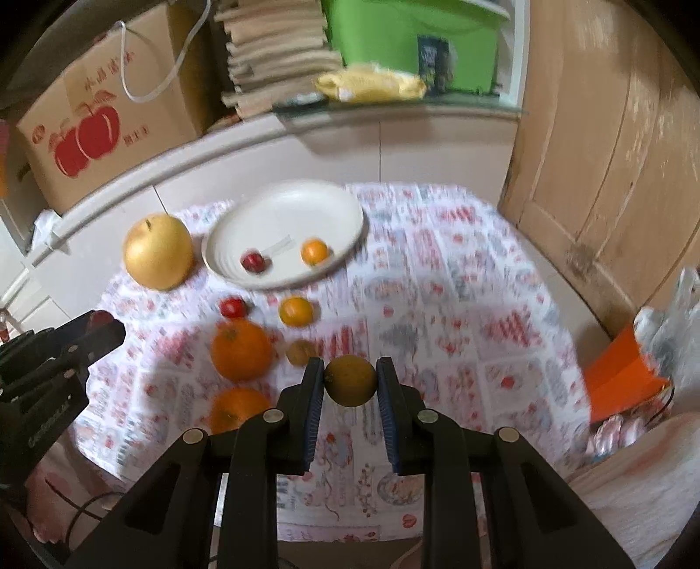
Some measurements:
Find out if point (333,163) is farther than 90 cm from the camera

nope

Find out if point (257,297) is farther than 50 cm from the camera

nope

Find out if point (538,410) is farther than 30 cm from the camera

nope

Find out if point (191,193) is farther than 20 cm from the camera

yep

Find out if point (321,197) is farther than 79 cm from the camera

nope

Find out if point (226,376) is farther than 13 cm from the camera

yep

